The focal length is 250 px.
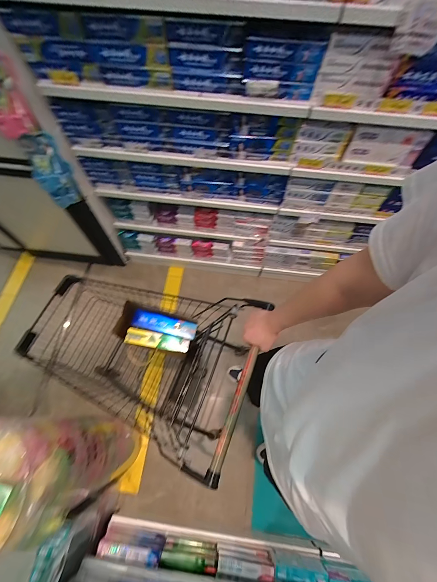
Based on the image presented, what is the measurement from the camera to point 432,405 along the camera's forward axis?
205 millimetres

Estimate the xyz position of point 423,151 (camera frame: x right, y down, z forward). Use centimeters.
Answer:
(76.4, -52.0, 94.6)

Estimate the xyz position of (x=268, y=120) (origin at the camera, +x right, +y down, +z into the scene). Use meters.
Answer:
(0.173, -0.594, 0.882)

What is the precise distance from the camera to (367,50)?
0.752 metres

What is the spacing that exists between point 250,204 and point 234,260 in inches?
17.27

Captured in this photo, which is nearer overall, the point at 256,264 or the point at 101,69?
the point at 101,69

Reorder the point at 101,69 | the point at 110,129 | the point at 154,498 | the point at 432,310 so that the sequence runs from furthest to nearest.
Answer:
the point at 154,498 → the point at 110,129 → the point at 101,69 → the point at 432,310

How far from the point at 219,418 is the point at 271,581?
61.3 centimetres

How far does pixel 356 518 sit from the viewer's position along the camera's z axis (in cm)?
26.6

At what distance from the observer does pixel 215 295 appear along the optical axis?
5.789ft

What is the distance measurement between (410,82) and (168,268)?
146.5cm

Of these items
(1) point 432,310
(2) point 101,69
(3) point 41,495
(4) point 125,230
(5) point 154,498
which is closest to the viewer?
(1) point 432,310

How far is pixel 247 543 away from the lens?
1040mm

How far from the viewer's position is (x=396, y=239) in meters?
0.296

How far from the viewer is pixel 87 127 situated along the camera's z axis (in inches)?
39.54

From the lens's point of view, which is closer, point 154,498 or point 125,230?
point 154,498

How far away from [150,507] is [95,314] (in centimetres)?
90.8

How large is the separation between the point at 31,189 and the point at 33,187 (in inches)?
1.30

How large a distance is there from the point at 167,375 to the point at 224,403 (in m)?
0.419

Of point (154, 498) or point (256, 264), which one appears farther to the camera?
point (256, 264)

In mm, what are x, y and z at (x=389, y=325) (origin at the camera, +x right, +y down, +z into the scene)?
(174, 35, 258)

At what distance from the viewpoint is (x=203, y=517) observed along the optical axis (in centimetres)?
116.4

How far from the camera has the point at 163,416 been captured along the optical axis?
0.996 meters
